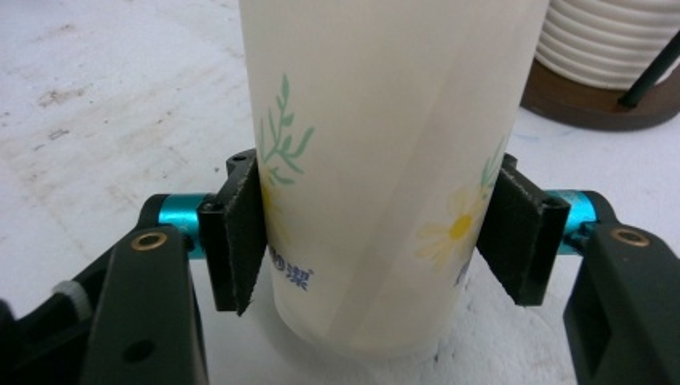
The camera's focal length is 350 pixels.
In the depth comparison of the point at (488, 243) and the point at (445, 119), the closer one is the point at (445, 119).
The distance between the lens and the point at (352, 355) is 88 millimetres.
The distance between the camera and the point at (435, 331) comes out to 88 millimetres.
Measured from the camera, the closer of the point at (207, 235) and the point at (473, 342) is the point at (207, 235).
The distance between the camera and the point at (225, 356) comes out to 105 millimetres.
